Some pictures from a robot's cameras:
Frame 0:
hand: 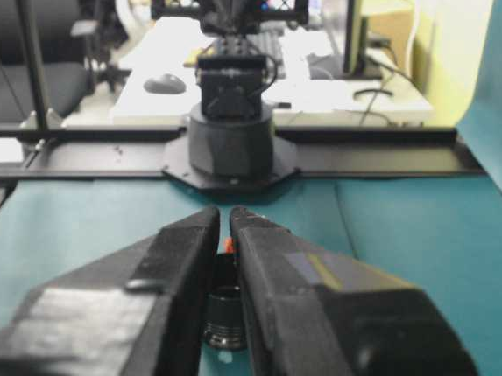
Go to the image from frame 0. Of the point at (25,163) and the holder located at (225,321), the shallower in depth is the holder located at (225,321).
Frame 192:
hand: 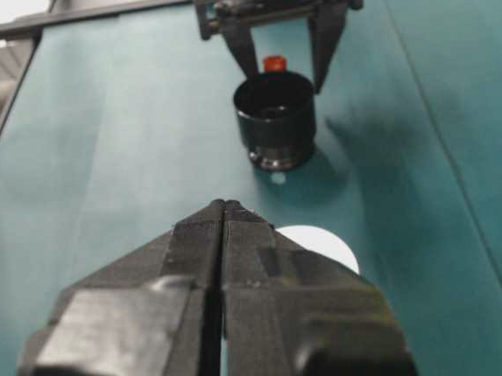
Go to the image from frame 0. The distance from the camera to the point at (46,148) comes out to 926 mm.
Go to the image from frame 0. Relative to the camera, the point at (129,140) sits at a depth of 957 mm.
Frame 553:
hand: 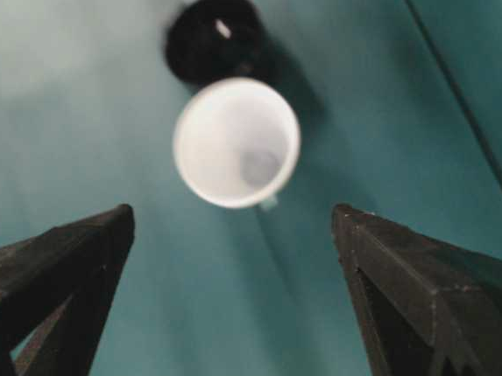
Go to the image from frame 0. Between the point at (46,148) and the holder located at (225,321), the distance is 579 mm.
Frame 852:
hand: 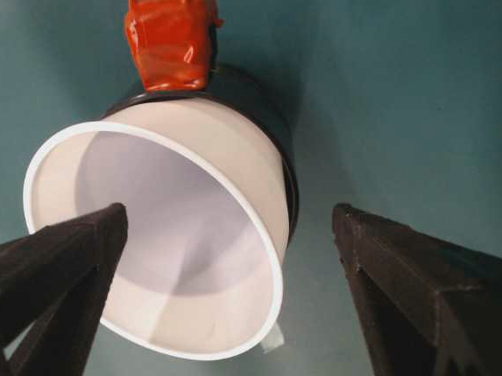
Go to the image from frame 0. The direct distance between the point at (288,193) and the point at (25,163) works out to 423 mm.
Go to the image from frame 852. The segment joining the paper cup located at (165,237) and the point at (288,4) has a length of 98 mm.
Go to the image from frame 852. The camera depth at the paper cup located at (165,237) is 196 mm.
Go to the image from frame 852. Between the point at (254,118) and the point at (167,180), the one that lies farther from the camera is the point at (167,180).
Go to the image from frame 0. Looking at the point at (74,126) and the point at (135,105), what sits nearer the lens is the point at (74,126).
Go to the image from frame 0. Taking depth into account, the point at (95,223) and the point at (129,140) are 280 mm apart.
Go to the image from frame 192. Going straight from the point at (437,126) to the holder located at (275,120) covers 167 mm.
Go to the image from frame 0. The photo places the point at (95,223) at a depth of 709 mm.
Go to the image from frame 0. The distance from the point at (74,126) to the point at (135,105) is 223 mm.
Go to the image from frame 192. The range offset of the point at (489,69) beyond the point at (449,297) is 179 mm.
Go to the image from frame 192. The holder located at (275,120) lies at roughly 457 mm from the camera.
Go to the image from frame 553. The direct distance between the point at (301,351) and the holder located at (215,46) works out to 235 mm.
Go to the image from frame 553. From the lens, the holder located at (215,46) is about 422 mm away.
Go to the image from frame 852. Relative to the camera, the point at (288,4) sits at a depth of 208 mm.
